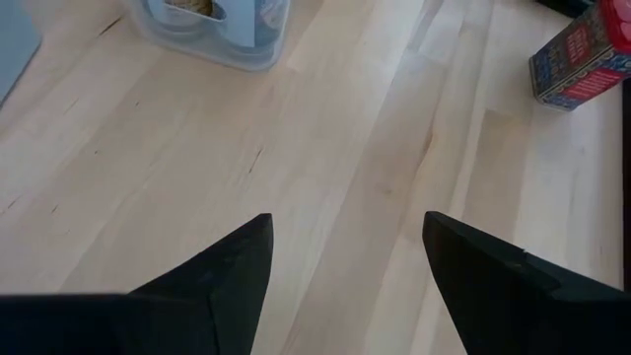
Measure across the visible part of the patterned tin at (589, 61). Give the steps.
Physical span: about 7.0 cm
Edge pixels: (569, 25), (606, 90)
Span in pixels = sqrt((606 - 569)^2 + (90 - 25)^2) = 75 px
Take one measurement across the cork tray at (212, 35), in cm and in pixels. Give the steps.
Physical span: about 11.7 cm
Edge pixels: (145, 35), (282, 35)
Span in pixels = 282 - 145 = 137 px
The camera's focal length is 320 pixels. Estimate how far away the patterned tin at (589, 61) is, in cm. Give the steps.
Depth = focal length * physical span / span in pixels = 320 * 7.0 / 75 = 29.9 cm
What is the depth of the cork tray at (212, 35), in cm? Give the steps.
Depth = focal length * physical span / span in pixels = 320 * 11.7 / 137 = 27.3 cm
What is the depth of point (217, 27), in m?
0.249
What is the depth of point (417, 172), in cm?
27.2
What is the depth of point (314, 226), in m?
0.239
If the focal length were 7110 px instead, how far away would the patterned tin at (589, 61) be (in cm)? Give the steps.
Depth = focal length * physical span / span in pixels = 7110 * 7.0 / 75 = 663.6 cm
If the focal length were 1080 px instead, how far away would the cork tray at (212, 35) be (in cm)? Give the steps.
Depth = focal length * physical span / span in pixels = 1080 * 11.7 / 137 = 92.2 cm
